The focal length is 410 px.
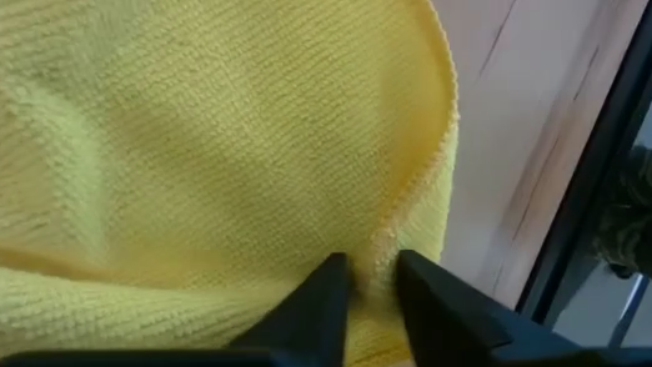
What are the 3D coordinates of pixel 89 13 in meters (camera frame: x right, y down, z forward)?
(-0.046, -0.033, 0.081)

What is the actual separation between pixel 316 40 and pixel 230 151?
3.4 cm

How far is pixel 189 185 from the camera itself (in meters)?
0.09

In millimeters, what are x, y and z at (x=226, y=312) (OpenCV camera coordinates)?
(-23, 30, 92)

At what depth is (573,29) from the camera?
0.13m

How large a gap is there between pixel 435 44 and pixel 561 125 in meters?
0.06

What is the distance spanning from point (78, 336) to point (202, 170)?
4.2 centimetres

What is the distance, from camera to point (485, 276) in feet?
0.44

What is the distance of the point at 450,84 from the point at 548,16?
5.0cm

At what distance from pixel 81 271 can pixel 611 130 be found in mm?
170

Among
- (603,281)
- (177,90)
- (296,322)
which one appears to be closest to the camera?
(296,322)

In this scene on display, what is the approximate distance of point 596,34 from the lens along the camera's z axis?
13.6 centimetres

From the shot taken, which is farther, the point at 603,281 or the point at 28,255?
the point at 603,281

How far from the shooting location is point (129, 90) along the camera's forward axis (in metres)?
0.09

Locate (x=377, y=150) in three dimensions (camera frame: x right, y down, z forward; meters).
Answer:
(0.014, -0.009, 0.106)

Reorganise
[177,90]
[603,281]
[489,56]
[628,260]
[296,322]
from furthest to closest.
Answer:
[603,281] > [628,260] > [489,56] > [177,90] > [296,322]

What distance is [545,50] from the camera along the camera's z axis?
0.13 metres

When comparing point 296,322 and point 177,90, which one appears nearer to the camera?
point 296,322

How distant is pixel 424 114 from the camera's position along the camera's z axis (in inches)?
4.26

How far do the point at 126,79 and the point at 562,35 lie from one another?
130mm

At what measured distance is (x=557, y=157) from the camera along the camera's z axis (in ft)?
0.45

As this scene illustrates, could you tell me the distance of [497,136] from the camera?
12.8 cm

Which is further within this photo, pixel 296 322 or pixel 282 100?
pixel 282 100
